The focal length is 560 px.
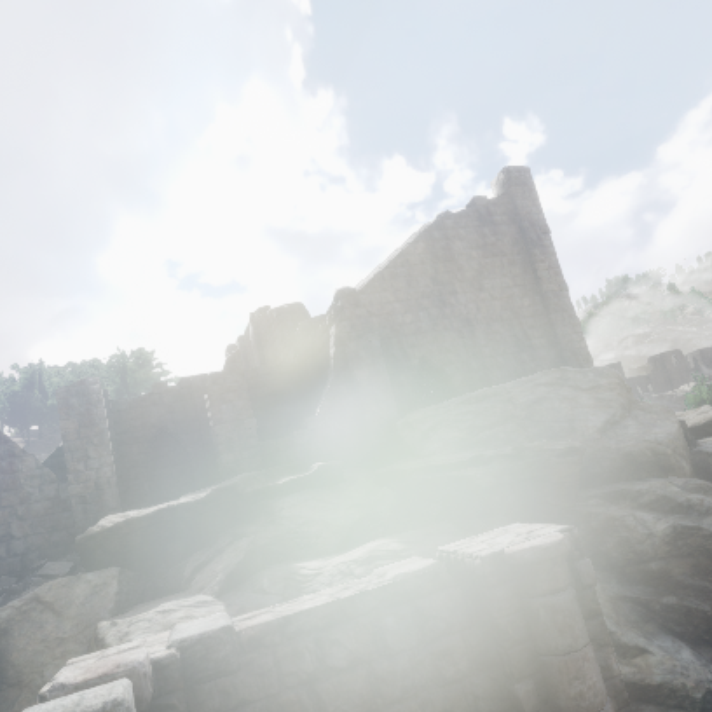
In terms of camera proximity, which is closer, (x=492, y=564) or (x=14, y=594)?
(x=492, y=564)

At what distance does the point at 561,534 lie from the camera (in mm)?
6416

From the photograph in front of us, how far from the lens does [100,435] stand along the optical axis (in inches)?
662

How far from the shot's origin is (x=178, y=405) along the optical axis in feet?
75.6

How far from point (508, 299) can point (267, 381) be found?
10969 millimetres

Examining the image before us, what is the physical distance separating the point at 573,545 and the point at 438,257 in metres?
18.1

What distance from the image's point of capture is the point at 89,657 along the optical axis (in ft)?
19.4

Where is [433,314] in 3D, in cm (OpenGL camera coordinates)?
(304, 155, -2281)

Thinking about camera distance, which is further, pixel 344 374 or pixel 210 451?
pixel 210 451

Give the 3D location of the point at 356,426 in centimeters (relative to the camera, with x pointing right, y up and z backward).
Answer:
(-3, -264, -2019)

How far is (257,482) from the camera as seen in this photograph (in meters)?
16.0

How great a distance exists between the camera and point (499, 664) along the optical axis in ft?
20.7

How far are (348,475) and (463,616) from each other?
11620 millimetres

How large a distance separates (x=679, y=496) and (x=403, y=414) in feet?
31.6

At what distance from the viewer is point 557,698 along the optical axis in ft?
19.8

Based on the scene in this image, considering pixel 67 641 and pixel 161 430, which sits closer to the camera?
pixel 67 641

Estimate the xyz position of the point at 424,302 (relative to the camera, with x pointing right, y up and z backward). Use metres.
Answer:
(2.69, 2.04, -22.82)

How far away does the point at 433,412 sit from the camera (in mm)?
18896

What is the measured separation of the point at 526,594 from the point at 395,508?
30.4 ft

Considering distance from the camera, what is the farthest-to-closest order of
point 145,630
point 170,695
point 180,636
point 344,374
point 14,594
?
point 344,374
point 14,594
point 145,630
point 180,636
point 170,695

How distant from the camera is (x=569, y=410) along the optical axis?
1709 cm

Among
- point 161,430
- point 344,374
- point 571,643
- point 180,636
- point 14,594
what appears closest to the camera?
point 180,636

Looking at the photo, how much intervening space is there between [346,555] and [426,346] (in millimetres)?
11317
